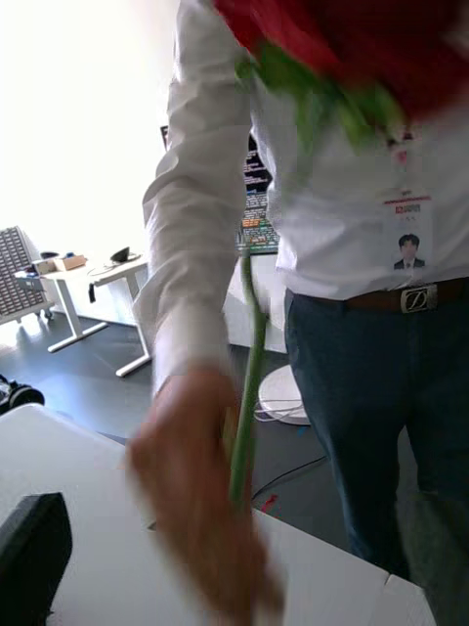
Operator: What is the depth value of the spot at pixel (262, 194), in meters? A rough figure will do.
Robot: Approximately 1.67 m
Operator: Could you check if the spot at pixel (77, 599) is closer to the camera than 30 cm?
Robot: No
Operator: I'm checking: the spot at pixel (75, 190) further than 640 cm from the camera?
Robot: No
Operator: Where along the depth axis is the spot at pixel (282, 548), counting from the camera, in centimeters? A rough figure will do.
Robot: Approximately 47 cm
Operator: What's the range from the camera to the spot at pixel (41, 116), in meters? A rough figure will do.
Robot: Approximately 3.10 m
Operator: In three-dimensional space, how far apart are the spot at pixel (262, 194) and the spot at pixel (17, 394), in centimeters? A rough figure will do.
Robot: Approximately 181 cm
